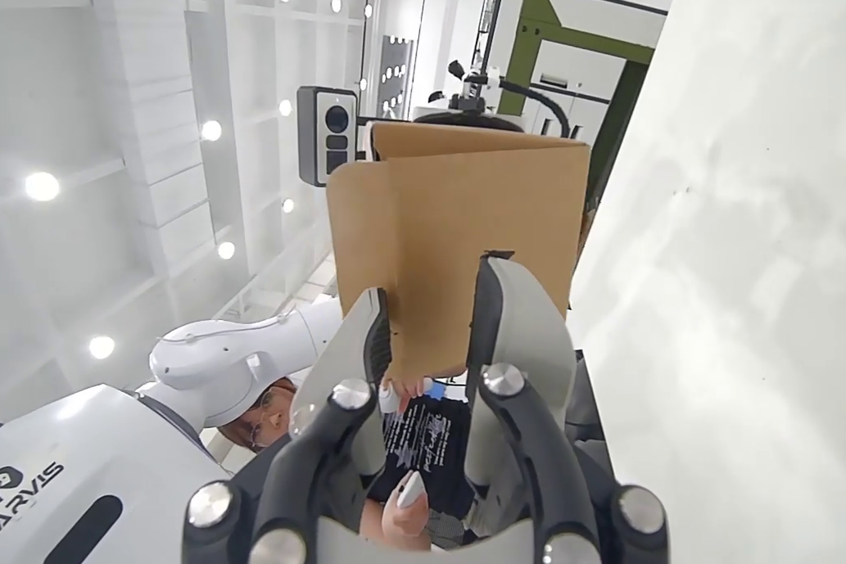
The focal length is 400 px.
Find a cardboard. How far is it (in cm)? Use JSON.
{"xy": [416, 215], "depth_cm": 13.5}
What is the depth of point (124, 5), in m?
3.250
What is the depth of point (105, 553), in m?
0.303
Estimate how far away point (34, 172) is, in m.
3.077
